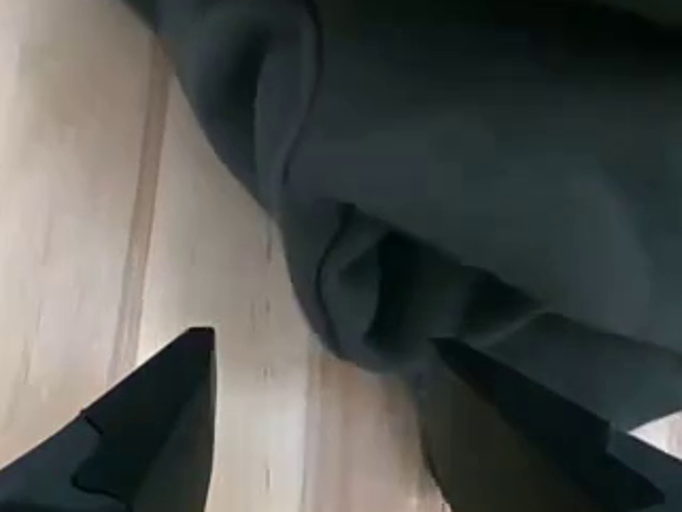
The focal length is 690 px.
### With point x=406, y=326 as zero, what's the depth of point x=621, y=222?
approximately -2.7 centimetres

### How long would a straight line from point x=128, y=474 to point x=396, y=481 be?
approximately 15.1 centimetres

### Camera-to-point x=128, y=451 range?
approximately 6.5 centimetres

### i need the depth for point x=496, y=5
approximately 14.5 centimetres

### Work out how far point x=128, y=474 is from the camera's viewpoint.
approximately 6.0 centimetres

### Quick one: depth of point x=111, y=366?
approximately 17.5 centimetres

